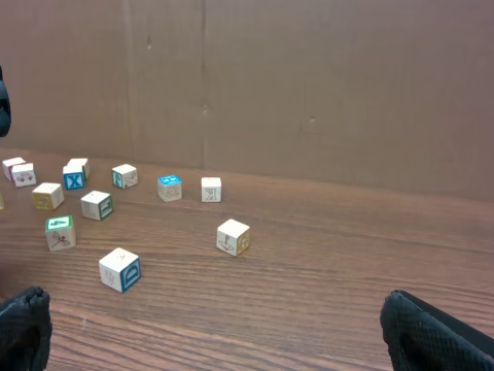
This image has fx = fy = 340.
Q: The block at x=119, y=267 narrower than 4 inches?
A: yes
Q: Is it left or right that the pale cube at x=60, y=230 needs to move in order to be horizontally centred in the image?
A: right
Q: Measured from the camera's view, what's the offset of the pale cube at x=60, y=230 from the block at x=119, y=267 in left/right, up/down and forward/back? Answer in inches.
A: 3.6 left / 1.2 up / 2.4 forward
